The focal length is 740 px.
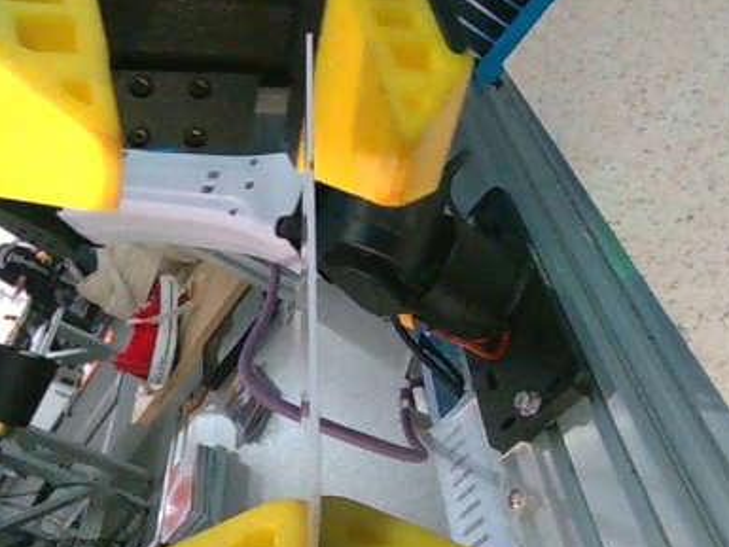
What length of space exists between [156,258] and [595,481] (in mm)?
798

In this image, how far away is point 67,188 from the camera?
0.124m

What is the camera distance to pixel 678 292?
1.208 ft

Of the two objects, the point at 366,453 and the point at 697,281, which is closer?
the point at 697,281

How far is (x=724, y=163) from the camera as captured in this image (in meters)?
0.382

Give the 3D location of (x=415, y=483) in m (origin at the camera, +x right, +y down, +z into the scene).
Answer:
(0.031, 0.132, 0.473)

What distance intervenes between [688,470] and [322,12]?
249 mm

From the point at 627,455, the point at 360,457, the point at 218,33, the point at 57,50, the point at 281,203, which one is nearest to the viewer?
the point at 57,50

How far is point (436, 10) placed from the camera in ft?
0.548

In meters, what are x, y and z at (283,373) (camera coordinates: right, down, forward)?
(-0.082, 0.099, 0.734)

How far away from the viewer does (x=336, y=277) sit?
403mm

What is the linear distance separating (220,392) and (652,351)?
576mm

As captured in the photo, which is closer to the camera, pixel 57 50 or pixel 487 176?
pixel 57 50

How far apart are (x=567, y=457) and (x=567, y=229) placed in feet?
0.484

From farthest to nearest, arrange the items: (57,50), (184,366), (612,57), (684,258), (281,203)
1. (184,366)
2. (612,57)
3. (281,203)
4. (684,258)
5. (57,50)

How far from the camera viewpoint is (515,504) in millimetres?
386

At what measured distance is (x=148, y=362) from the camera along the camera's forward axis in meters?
0.916

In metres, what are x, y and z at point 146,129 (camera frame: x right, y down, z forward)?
(-0.060, -0.039, 0.198)

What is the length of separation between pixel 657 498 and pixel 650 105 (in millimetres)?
237

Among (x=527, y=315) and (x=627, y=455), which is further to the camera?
(x=527, y=315)

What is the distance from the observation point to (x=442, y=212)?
41.3cm

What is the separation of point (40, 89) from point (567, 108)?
0.458 metres

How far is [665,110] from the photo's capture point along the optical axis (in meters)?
0.438
